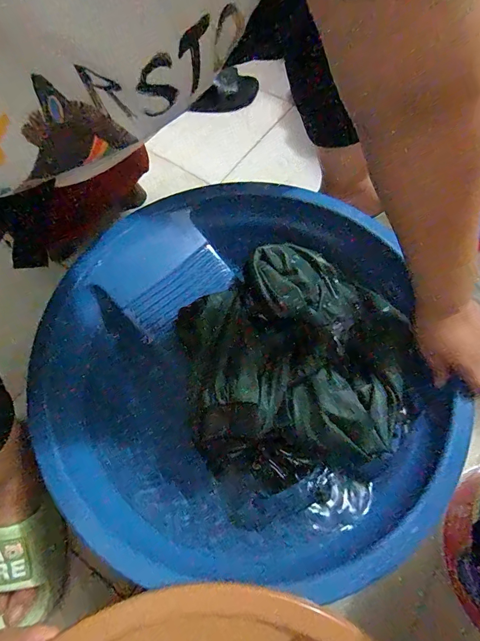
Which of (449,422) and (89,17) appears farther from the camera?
(449,422)

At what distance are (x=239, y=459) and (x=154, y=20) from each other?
0.401 meters

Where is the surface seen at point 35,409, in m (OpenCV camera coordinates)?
(-0.219, 0.095, 0.393)

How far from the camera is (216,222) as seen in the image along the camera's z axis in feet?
1.738

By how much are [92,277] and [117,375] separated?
12.9 centimetres

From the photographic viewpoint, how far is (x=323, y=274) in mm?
517

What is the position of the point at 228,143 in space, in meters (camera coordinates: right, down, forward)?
(-0.026, -0.384, 0.801)

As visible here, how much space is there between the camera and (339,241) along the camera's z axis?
51.3 cm

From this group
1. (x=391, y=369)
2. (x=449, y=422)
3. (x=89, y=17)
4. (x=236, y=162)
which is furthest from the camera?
(x=236, y=162)

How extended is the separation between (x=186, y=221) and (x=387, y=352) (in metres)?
0.322

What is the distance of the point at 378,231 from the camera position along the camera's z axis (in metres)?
0.497

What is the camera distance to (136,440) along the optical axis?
42.7 cm

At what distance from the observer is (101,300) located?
0.467m

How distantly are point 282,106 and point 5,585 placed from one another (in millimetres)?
955

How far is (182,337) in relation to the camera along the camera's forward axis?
486 mm

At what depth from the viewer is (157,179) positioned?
0.774 metres

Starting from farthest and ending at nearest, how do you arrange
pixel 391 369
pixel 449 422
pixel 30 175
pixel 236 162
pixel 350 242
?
pixel 236 162
pixel 350 242
pixel 391 369
pixel 449 422
pixel 30 175

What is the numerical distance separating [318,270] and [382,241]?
0.090 meters

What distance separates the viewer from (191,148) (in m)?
0.769

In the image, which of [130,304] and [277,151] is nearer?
[130,304]

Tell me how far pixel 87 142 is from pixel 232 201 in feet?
1.100

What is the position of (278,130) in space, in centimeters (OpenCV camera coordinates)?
(8.8, -42.7, 82.8)

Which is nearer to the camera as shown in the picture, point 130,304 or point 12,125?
point 12,125
